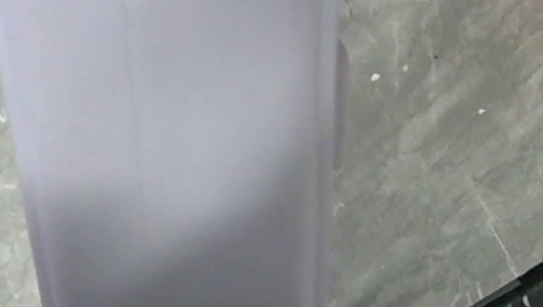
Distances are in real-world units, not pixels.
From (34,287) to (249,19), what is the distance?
230mm

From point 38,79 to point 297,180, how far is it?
0.069 ft

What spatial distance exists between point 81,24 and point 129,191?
1.3cm

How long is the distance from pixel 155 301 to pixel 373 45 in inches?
7.49

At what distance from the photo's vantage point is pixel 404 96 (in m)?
0.24

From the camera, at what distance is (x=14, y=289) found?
0.25m

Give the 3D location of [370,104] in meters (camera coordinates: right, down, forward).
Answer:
(0.035, -0.017, 0.244)

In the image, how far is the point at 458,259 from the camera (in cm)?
28.0

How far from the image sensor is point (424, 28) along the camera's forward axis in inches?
9.26

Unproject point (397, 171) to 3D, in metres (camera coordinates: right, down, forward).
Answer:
(0.048, 0.007, 0.257)

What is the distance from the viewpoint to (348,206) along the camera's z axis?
260 millimetres

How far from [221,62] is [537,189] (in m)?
0.25

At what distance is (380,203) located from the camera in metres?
0.26

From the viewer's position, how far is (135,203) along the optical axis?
5.3 cm

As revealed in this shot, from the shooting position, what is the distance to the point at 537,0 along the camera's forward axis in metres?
0.24

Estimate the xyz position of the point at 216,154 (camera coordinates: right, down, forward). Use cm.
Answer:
(-0.4, 0.0, 5.2)

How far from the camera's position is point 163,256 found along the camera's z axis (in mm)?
55
